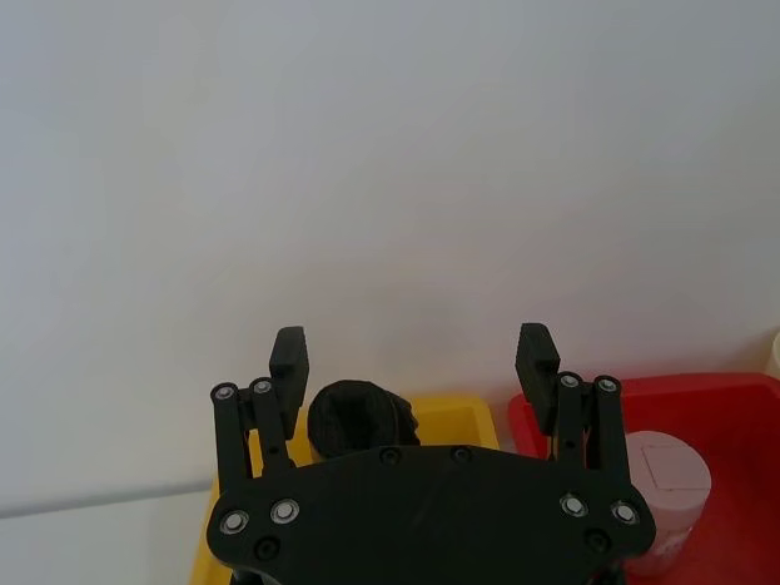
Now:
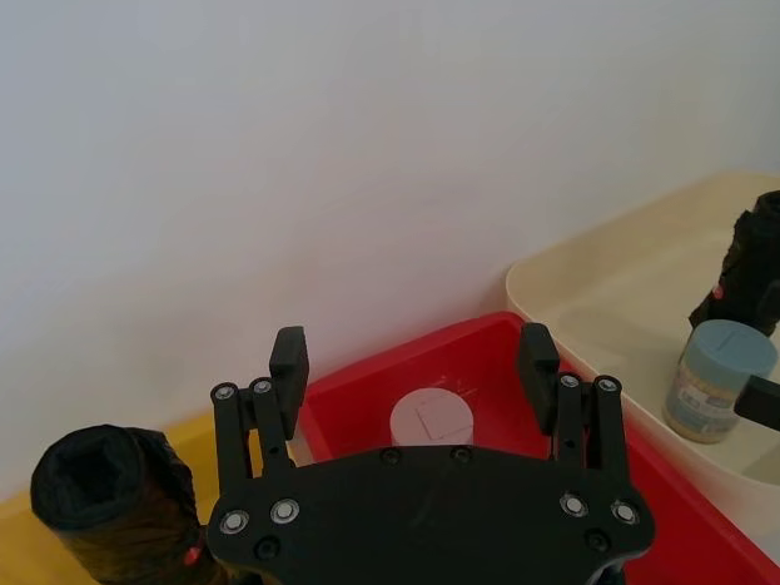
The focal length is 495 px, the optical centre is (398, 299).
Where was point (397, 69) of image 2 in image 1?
[707, 89]
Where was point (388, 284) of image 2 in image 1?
[632, 315]
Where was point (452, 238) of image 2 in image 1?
[717, 280]
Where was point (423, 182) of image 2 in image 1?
[702, 213]
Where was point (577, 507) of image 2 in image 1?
on the gripper
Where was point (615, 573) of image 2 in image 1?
on the gripper
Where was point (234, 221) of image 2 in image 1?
[502, 223]
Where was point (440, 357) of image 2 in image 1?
[672, 406]
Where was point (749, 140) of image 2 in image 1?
out of view
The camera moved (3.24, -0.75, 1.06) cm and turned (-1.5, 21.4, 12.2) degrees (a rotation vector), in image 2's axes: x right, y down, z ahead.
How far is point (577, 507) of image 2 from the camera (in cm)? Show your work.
Same point in image 1: it moves with the camera, so can't triangulate
Depth by eye ≈ 9.6 cm
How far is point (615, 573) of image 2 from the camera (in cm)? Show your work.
Same point in image 1: it moves with the camera, so can't triangulate
Depth by eye ≈ 9.3 cm
